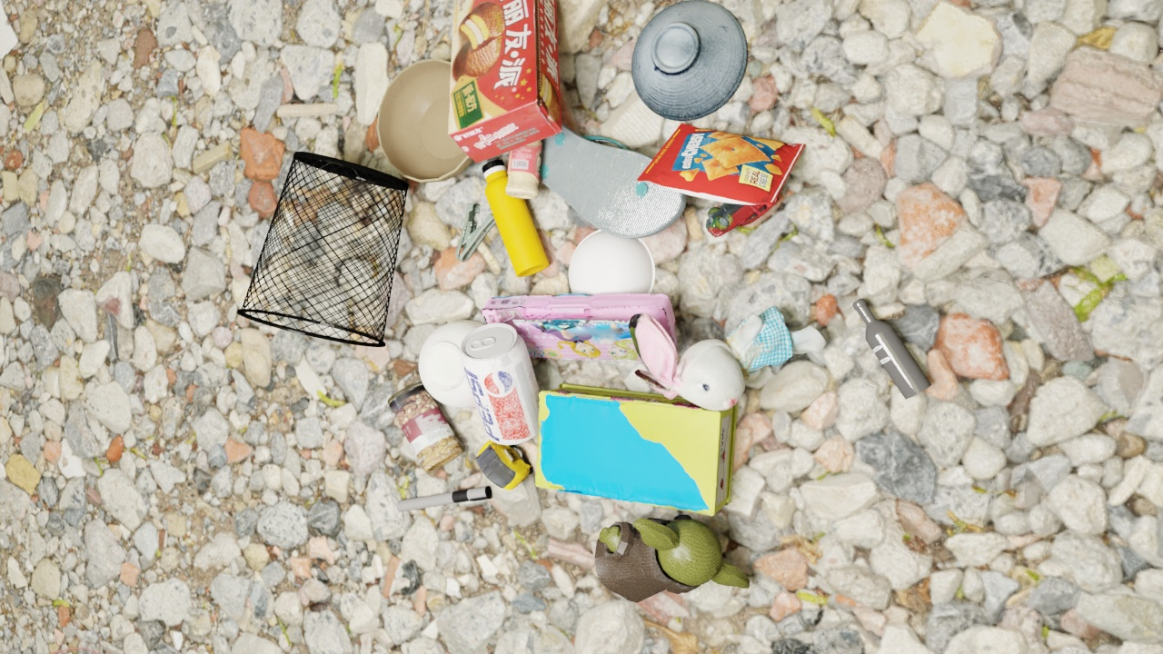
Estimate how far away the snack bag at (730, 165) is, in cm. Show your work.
Edges: (637, 179), (803, 145)
Real size ~ 18.2 cm
Apparent size = sqrt((803 - 637)**2 + (179 - 145)**2) = 169 px
Focal length ~ 830 px
Distance = focal length * real size / apparent size = 830 * 18.2 / 169 = 89.4 cm
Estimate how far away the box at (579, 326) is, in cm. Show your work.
Edges: (484, 320), (675, 320)
Real size ~ 22.3 cm
Apparent size = 675 - 484 = 191 px
Distance = focal length * real size / apparent size = 830 * 22.3 / 191 = 96.9 cm
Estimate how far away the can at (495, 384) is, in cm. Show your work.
Edges: (484, 324), (523, 441)
Real size ~ 14.6 cm
Apparent size = sqrt((523 - 484)**2 + (441 - 324)**2) = 123 px
Distance = focal length * real size / apparent size = 830 * 14.6 / 123 = 98.5 cm
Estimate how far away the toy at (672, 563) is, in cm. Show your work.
Edges: (597, 542), (748, 585)
Real size ~ 17.4 cm
Apparent size = sqrt((748 - 597)**2 + (585 - 542)**2) = 157 px
Distance = focal length * real size / apparent size = 830 * 17.4 / 157 = 92.0 cm
